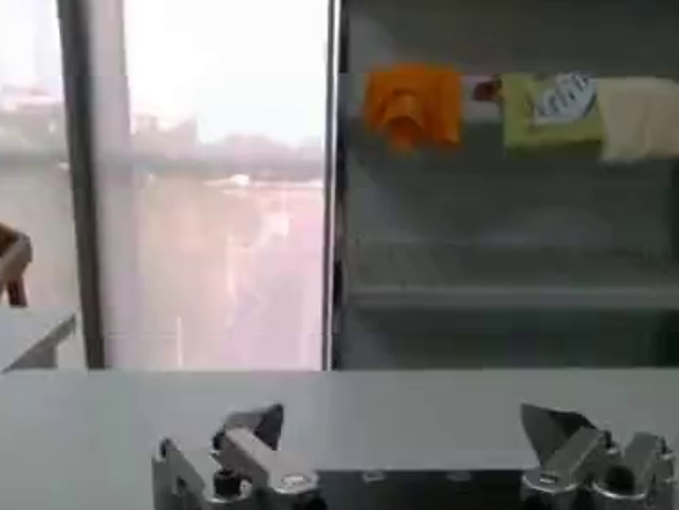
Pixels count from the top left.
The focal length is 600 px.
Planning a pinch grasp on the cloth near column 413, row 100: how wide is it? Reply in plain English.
It measures about 18.4 centimeters.
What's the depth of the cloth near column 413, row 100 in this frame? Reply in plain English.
108.2 centimeters.
